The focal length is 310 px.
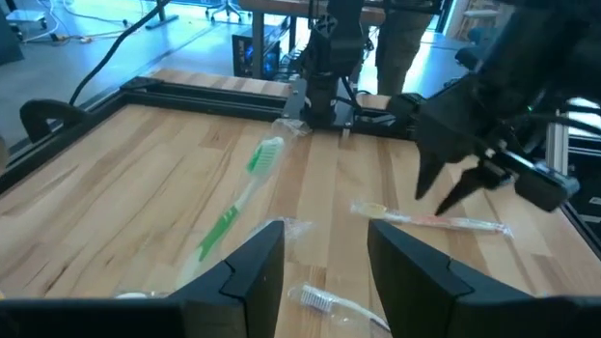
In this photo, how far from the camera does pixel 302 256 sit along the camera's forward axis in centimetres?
33.8

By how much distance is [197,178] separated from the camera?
1.416 feet

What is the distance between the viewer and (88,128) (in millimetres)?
501

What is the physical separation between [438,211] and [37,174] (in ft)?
1.67

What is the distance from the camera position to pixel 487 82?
0.27 metres

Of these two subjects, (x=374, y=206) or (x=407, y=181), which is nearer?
(x=374, y=206)

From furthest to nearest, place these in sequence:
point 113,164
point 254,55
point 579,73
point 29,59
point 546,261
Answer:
1. point 29,59
2. point 254,55
3. point 113,164
4. point 546,261
5. point 579,73

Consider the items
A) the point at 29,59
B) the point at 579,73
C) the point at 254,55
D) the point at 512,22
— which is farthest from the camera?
the point at 29,59

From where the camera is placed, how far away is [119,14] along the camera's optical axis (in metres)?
4.03

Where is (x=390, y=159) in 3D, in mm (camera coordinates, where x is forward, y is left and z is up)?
(501, -144, 15)

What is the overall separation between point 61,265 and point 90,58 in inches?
135.52

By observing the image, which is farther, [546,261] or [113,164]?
[113,164]

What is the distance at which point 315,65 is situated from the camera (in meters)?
0.50

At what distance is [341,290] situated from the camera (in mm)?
308

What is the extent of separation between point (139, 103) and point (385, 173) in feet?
1.53

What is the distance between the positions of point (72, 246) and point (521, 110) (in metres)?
0.45

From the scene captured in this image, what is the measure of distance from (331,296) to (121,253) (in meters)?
0.22

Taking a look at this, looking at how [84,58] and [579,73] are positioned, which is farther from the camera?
[84,58]

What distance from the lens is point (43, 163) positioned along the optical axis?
431 millimetres

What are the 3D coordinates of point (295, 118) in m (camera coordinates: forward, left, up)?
(0.554, 0.008, 0.089)

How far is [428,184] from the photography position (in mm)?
344

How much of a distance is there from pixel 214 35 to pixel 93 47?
133.3 centimetres

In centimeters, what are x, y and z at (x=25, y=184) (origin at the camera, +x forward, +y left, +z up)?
(39.4, 35.0, -2.0)
